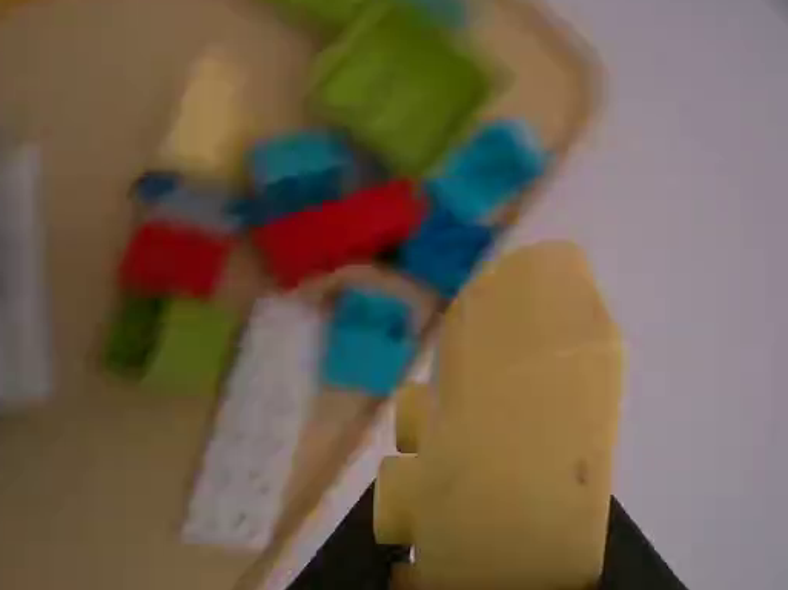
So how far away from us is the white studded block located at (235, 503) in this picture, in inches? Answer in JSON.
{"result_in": 9}
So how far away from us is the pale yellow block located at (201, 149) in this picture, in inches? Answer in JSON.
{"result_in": 9}
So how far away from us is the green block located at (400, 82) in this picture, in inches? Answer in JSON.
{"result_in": 10}
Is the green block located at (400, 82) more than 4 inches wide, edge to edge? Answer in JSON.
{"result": false}
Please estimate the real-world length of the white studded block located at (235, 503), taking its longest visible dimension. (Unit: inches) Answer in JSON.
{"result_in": 4}
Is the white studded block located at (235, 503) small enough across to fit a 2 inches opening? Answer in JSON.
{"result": true}
